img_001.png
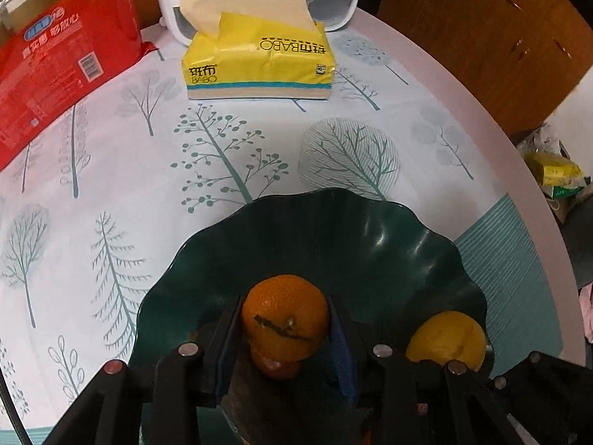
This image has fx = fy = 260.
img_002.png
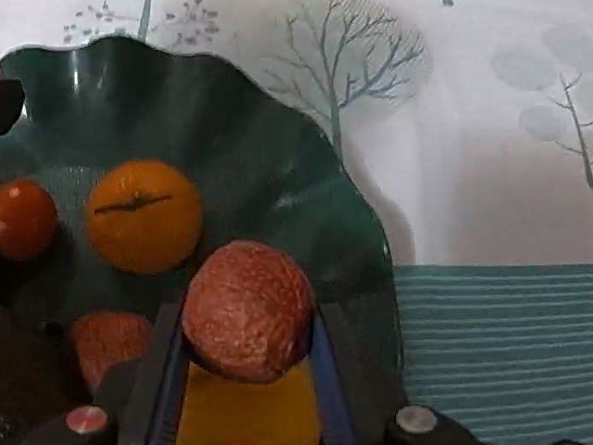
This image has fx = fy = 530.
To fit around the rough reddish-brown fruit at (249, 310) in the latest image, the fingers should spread 1.1 inches.
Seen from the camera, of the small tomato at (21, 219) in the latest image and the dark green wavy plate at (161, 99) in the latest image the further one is the dark green wavy plate.
